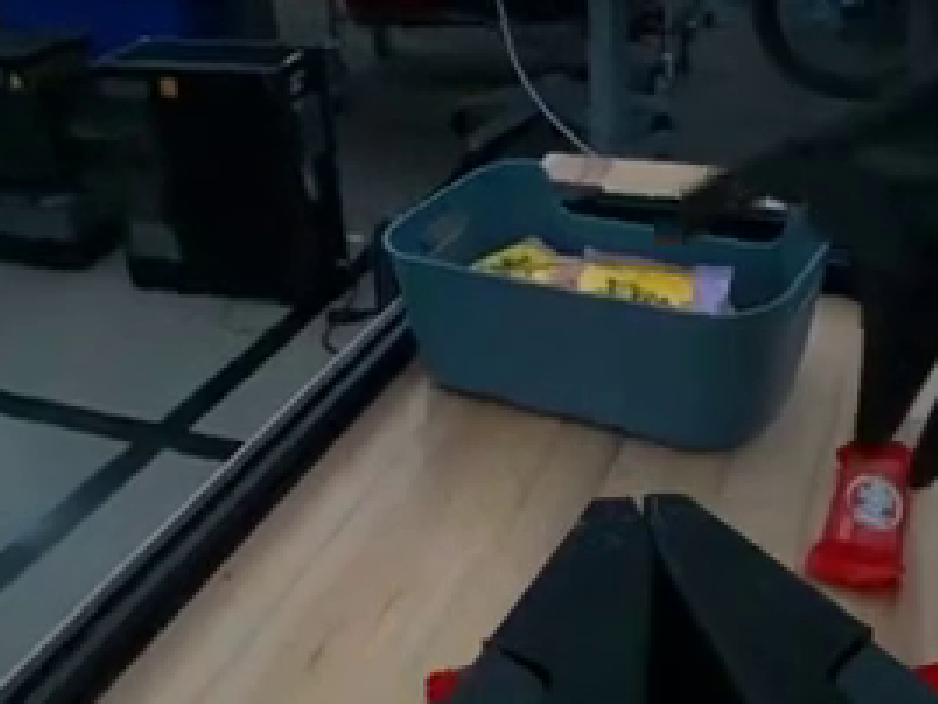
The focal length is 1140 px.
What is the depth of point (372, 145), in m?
3.275
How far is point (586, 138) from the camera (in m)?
3.071
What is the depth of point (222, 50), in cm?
247.3
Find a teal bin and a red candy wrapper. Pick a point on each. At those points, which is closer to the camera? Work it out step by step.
Teal bin: at (673, 376), depth ≈ 50.0 cm
Red candy wrapper: at (859, 548), depth ≈ 43.3 cm
Compare the depths: 43.3 < 50.0
Closer: red candy wrapper
